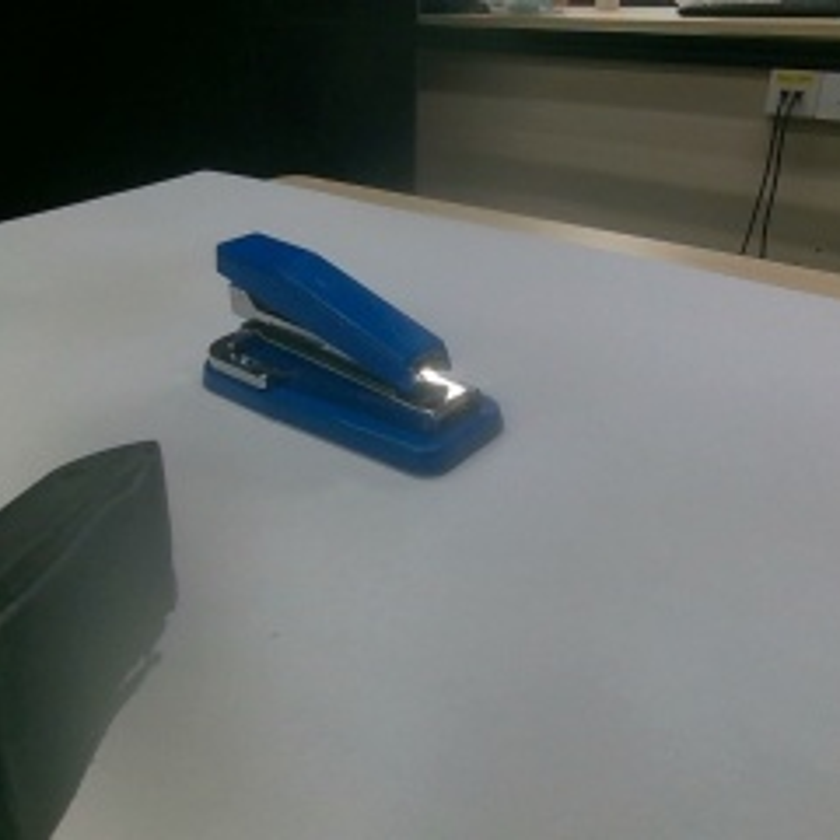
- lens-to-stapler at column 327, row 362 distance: 300 millimetres
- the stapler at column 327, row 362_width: 58 millimetres
